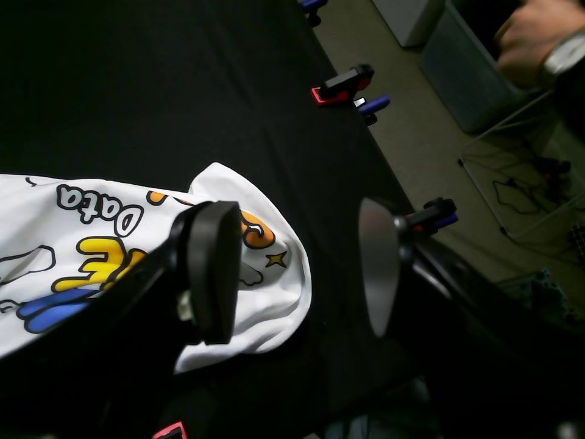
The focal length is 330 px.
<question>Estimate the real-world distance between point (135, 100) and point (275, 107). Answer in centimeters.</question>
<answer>They're about 18.6cm apart.</answer>
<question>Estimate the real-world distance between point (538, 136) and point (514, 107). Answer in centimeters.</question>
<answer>They're about 44.6cm apart.</answer>
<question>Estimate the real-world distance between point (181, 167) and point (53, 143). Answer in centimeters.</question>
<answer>They're about 14.1cm apart.</answer>
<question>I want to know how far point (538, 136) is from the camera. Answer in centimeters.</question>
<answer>Somewhere near 203.2cm.</answer>
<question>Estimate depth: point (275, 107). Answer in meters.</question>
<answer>Roughly 0.489m.</answer>
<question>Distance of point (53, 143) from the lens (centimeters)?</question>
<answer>About 38.1cm.</answer>
